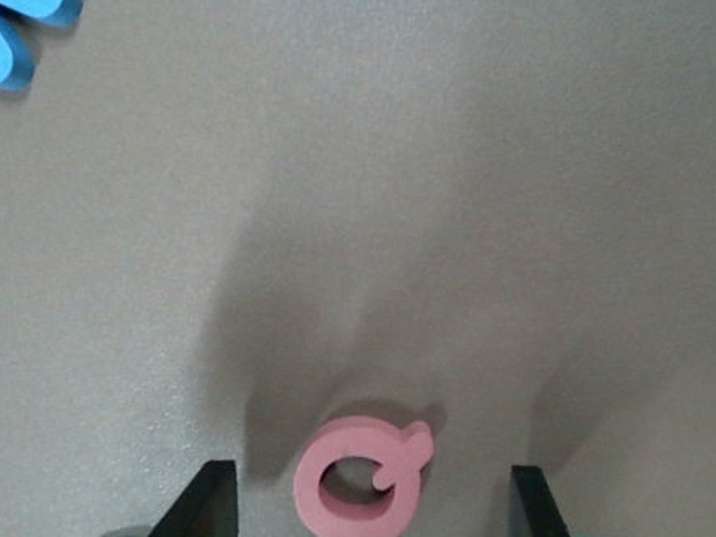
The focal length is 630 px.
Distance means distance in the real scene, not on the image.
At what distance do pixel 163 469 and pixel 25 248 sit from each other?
66 mm

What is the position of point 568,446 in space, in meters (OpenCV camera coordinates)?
(0.055, 0.046, 0.160)

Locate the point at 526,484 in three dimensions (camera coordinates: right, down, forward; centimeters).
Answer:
(3.8, 4.9, 14.1)

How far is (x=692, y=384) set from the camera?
0.155 meters

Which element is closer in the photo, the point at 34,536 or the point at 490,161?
the point at 490,161

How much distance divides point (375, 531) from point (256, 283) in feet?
0.228

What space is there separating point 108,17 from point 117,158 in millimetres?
33

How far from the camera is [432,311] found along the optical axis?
0.515 feet

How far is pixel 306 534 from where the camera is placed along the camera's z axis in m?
0.168

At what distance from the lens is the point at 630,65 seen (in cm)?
14.5

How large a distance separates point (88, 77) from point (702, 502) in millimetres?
189

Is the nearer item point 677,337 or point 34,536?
point 677,337

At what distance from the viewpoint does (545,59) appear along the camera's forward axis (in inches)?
5.76

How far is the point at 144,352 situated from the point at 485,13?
0.387 feet

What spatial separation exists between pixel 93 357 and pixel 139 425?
0.069ft

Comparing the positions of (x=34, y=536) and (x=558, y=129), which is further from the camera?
(x=34, y=536)

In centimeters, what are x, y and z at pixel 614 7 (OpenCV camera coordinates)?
(6.0, -6.2, 14.3)

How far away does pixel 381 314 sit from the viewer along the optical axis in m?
0.158

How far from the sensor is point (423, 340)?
0.520 ft

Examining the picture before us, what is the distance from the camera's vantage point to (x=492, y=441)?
16.1 cm

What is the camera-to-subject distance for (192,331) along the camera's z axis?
16.2 centimetres
